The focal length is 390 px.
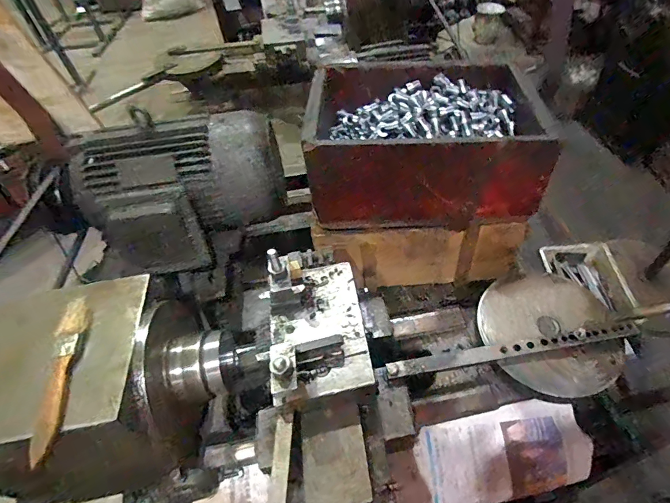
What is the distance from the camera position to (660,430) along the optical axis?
0.58 metres

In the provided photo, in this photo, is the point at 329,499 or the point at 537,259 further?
the point at 537,259

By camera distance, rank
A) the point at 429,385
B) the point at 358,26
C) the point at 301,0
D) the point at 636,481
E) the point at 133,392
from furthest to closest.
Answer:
1. the point at 301,0
2. the point at 358,26
3. the point at 636,481
4. the point at 429,385
5. the point at 133,392

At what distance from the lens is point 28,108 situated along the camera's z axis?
0.80 meters

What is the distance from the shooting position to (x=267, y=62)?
3.760ft

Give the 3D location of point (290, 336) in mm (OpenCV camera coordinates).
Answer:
(-52, 102, 485)

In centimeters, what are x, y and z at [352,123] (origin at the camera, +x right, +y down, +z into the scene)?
(3.3, -21.8, 66.8)

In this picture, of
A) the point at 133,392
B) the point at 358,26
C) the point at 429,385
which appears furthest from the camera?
the point at 358,26

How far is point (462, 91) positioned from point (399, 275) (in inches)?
13.18

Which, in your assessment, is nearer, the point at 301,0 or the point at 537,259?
the point at 537,259

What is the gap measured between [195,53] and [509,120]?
0.99 m

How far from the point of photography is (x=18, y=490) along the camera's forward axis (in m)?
0.53

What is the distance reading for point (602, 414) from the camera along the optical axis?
638mm

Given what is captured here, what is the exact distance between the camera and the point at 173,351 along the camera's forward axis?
0.43 metres

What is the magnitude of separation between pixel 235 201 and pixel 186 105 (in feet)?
2.76

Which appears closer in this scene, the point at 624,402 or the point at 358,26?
the point at 624,402

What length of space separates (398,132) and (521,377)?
1.297 ft

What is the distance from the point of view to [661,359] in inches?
22.20

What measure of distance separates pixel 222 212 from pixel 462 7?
102.6cm

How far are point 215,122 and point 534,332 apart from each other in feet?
1.88

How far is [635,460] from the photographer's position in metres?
0.60

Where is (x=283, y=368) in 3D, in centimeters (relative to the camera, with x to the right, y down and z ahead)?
(-4.9, 11.7, 40.1)

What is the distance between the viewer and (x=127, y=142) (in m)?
0.64
